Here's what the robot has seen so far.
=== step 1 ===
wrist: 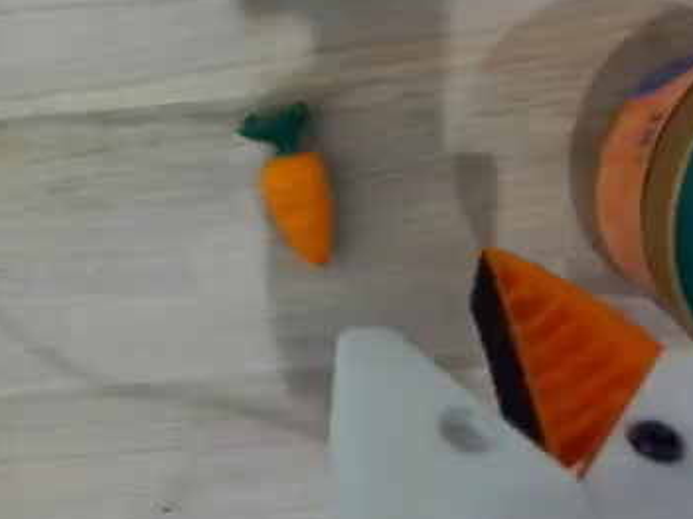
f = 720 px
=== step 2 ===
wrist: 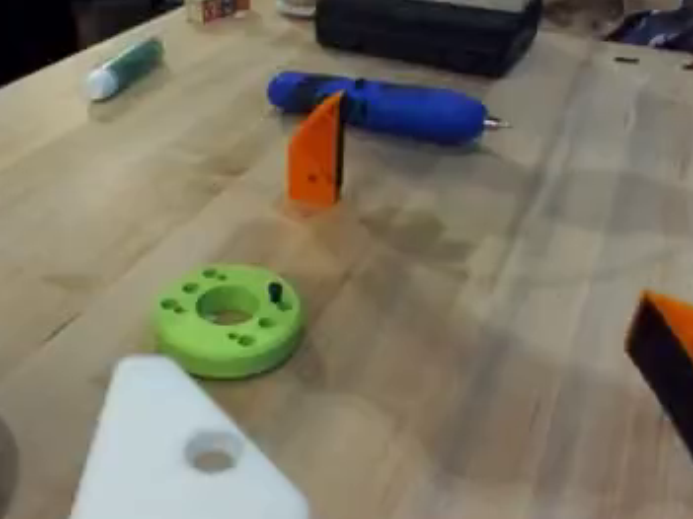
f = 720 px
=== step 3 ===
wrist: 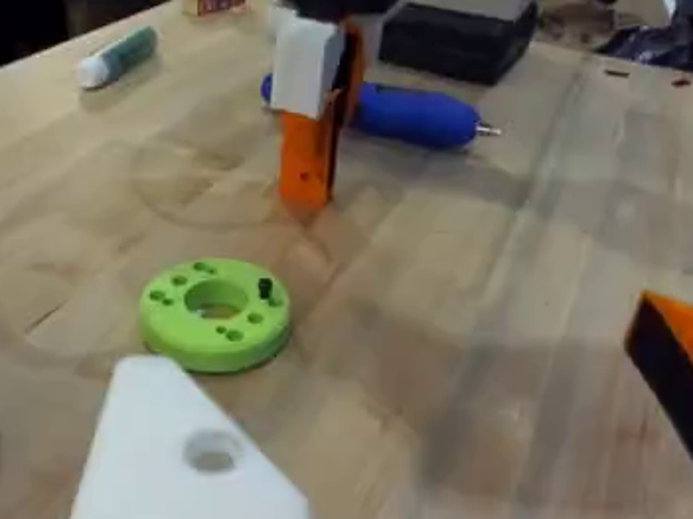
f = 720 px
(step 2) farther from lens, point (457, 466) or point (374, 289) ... point (374, 289)
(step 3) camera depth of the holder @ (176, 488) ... 12.2 cm
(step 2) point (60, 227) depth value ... 51.7 cm
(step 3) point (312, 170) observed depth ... 54.1 cm
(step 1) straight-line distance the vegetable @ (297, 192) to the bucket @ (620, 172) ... 13.7 cm
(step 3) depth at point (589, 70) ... 87.5 cm
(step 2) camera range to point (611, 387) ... 41.1 cm
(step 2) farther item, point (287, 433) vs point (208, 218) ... point (208, 218)
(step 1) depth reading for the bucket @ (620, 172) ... 30.8 cm
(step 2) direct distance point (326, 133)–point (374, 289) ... 13.1 cm
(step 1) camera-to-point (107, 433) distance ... 35.9 cm
